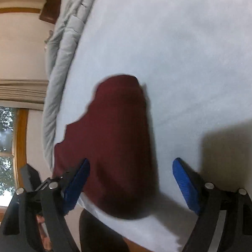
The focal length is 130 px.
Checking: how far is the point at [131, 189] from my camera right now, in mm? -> 118 mm
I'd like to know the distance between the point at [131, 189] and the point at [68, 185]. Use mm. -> 67 mm
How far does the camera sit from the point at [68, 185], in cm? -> 7.5 cm
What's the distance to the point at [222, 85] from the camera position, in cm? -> 7.3 cm
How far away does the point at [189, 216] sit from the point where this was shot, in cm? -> 9.1 cm
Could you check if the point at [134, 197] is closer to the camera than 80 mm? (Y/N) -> N
